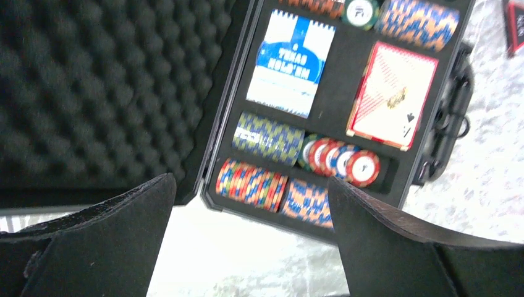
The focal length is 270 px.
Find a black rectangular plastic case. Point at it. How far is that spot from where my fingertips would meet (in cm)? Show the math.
Where the fingertips would meet: at (250, 181), depth ~ 14.9 cm
Black rectangular plastic case: at (41, 196), depth ~ 18.0 cm
Ahead = object depth - fingertip depth = 18.0 - 14.9 = 3.1 cm
Right of the fingertips ~ -14.4 cm
Down from the fingertips ~ 1.4 cm
Straight-line distance = sqrt(ahead**2 + right**2 + down**2) = sqrt(3.1**2 + (-14.4)**2 + 1.4**2) = 14.8 cm
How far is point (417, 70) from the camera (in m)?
0.26
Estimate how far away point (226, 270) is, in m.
0.34
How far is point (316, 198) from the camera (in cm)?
26.5
